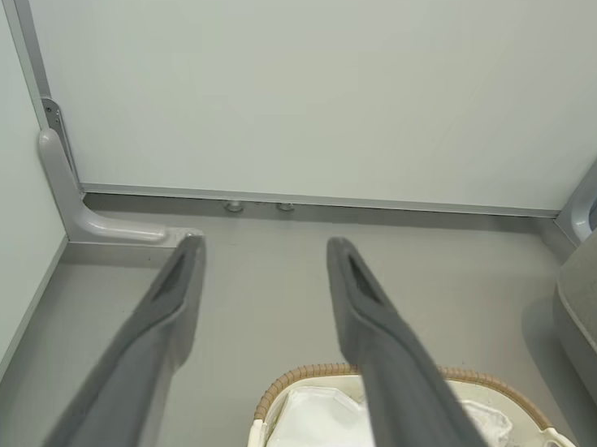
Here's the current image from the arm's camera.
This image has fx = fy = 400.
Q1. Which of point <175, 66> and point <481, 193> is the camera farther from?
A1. point <481, 193>

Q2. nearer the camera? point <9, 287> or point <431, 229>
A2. point <9, 287>

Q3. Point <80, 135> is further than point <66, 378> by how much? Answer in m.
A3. ~0.116 m

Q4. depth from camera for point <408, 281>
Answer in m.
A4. ~0.730 m

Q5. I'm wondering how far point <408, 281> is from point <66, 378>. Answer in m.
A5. ~0.567 m

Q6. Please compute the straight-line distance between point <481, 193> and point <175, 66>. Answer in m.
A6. ~0.593 m

